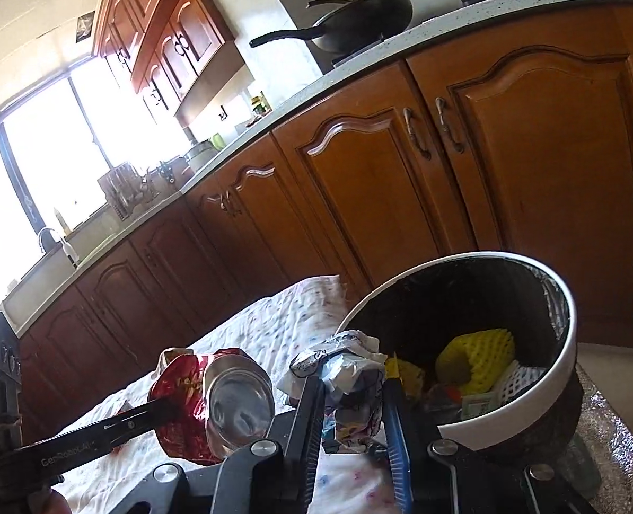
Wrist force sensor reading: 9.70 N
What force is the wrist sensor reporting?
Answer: 9.70 N
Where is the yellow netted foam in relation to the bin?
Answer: The yellow netted foam is inside the bin.
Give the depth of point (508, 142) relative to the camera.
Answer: 0.444 m.
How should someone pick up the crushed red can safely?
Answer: Grip it gently, avoiding any sharp edges.
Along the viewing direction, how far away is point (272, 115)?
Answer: 0.757 m.
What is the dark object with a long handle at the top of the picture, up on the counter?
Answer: It is a dark frying pan or wok.
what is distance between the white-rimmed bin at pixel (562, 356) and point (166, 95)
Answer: 2.003 m.
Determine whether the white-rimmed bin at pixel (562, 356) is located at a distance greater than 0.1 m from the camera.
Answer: Yep.
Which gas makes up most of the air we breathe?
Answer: Nitrogen
